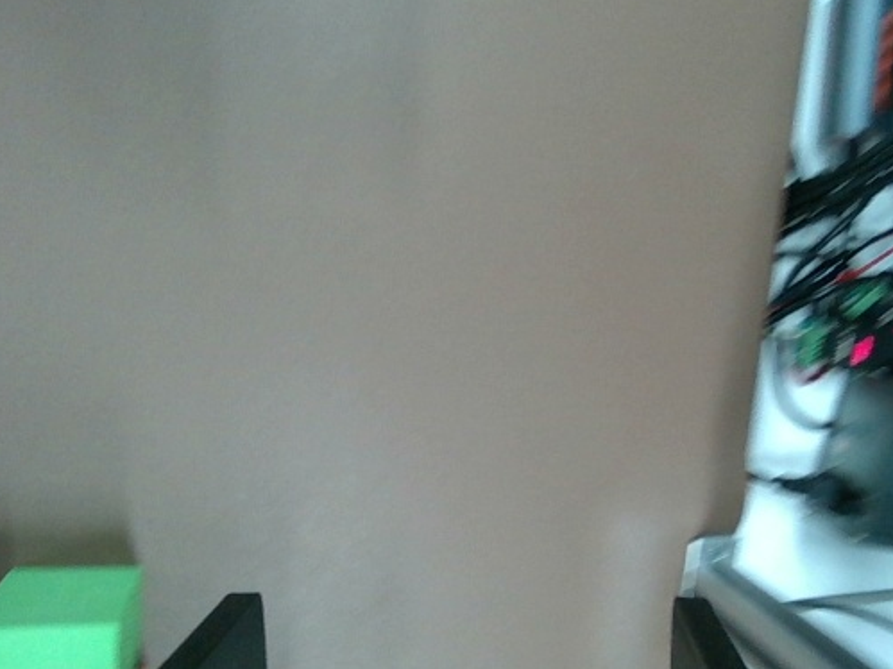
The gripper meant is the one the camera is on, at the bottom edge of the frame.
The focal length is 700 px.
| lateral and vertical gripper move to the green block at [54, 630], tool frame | Left 20 cm, then down 6 cm |
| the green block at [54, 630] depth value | 31 cm |
